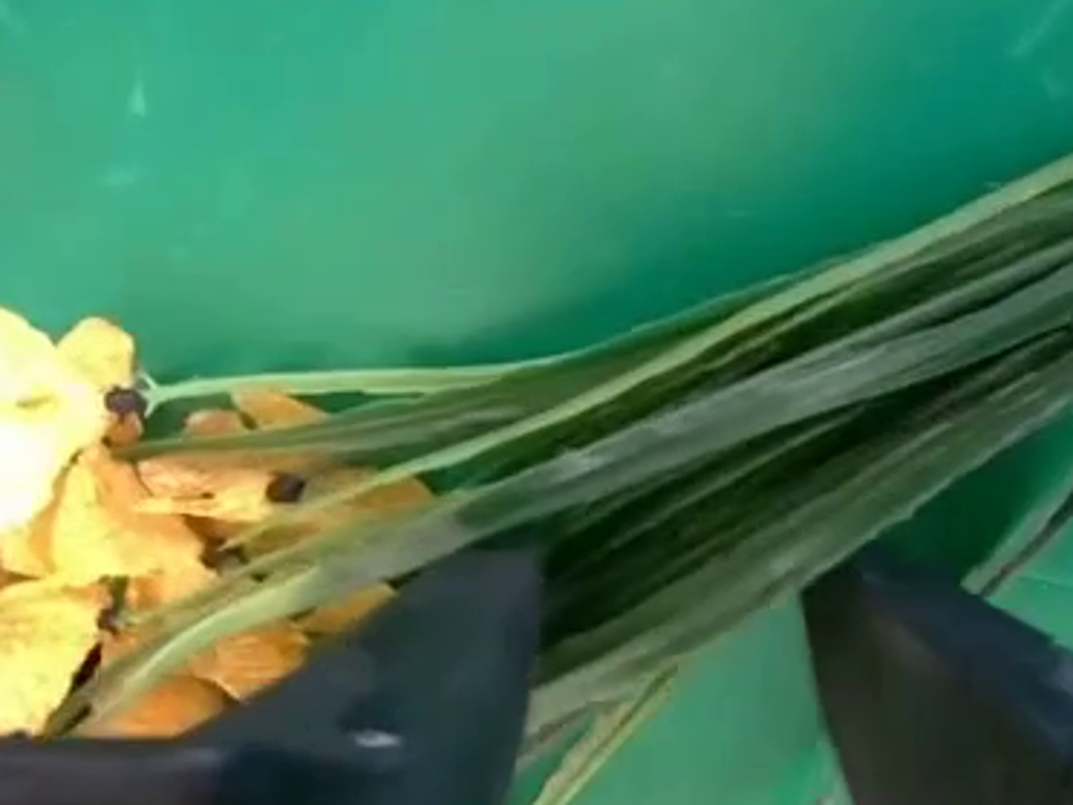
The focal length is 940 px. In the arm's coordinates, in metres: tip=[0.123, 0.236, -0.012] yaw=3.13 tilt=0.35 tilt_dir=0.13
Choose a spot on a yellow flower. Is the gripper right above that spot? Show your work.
Yellow flower: pixel (38, 520)
Going straight down, the gripper lands at: (681, 562)
Error right in the picture ≈ -0.067 m
Error up in the picture ≈ 0.007 m
Picture right, in the arm's axes = (cos(yaw), sin(yaw)) = (cos(3.13), sin(3.13)) = (-1.000, 0.012)
Picture up, in the arm's axes = (-sin(yaw), cos(yaw)) = (-0.012, -1.000)
Move = error right * picture right + error up * picture up = -0.067 * (-1.000, 0.012) + 0.007 * (-0.012, -1.000) = (0.067, -0.008) m
Goal = tip + move = (0.123, 0.236) + (0.067, -0.008) = (0.190, 0.228) m
Distance to move = sqrt(0.067^2 + (-0.008)^2) = 0.067 m
Lined up (within 0.02 m)? 0.067 >= 0.02, so no
